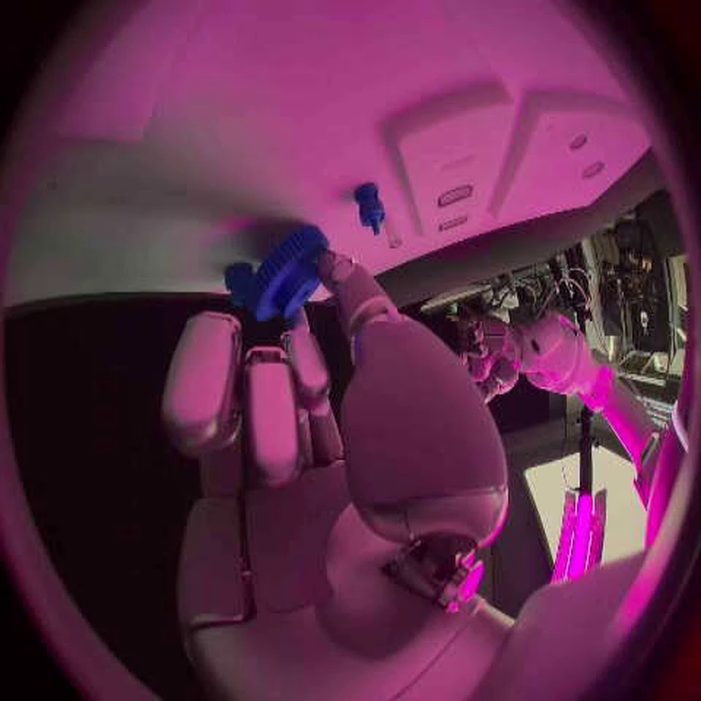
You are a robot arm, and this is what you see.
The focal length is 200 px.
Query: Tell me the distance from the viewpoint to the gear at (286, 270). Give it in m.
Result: Approx. 0.102m
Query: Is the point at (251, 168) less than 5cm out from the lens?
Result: No
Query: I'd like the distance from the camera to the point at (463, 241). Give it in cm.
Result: Approx. 18.6cm
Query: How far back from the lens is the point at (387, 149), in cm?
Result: Approx. 6.7cm
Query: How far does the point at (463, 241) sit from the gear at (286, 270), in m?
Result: Approx. 0.197m
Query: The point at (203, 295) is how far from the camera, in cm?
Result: Approx. 14.4cm
